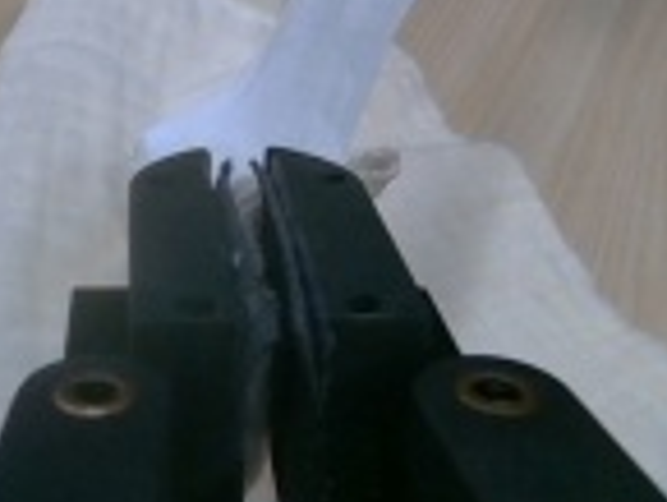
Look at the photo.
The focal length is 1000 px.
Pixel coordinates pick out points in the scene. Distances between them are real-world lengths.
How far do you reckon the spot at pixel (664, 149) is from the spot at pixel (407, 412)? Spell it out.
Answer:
Nine inches.
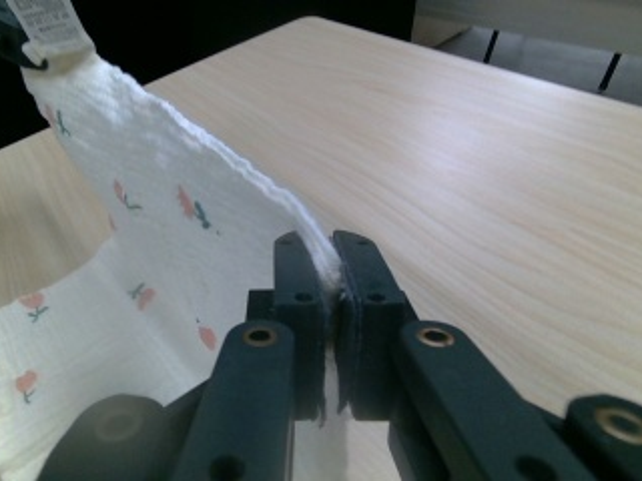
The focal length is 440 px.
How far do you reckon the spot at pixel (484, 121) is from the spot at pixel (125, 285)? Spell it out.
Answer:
Fourteen inches.
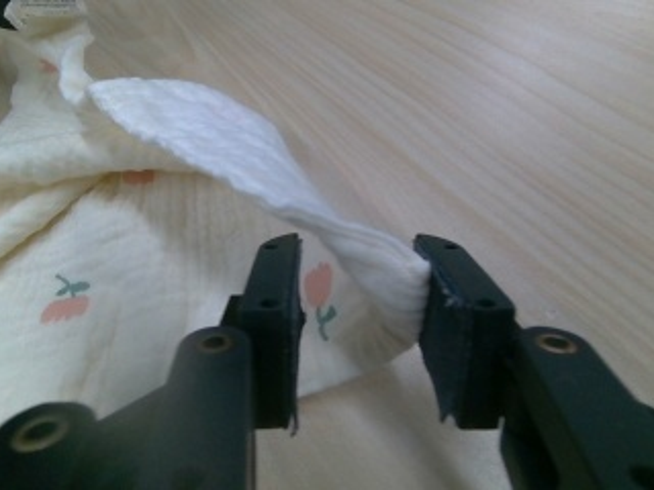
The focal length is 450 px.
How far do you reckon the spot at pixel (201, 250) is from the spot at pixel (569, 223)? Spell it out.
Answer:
Five inches.
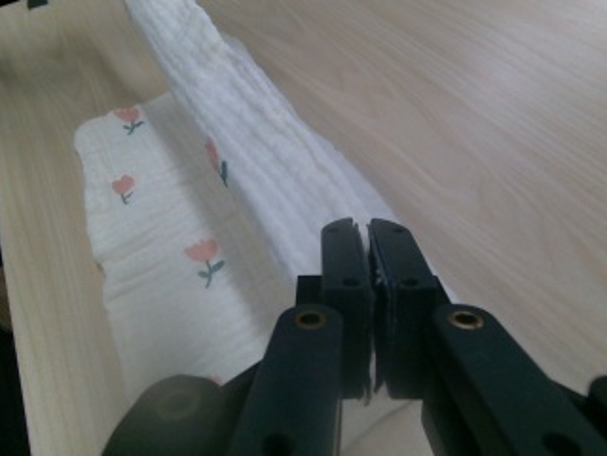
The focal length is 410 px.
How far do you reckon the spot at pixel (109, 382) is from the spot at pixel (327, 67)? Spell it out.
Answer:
Ten inches.
